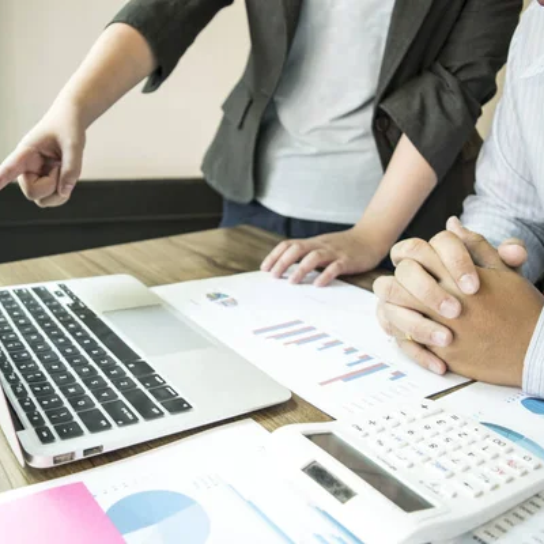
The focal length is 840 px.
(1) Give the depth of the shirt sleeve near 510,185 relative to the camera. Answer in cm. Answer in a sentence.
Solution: The camera sees the shirt sleeve near 510,185 at a depth of 91.7 cm.
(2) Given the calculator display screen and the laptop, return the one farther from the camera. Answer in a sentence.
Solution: Of the two, the calculator display screen and the laptop, the farther is the laptop.
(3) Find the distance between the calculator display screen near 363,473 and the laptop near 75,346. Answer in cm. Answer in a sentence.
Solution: Taking depth into account, the calculator display screen near 363,473 and the laptop near 75,346 are 27.4 cm apart.
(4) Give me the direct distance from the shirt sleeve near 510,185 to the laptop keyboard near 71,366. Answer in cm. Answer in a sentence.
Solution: Taking depth into account, the shirt sleeve near 510,185 and the laptop keyboard near 71,366 are 53.8 cm apart.
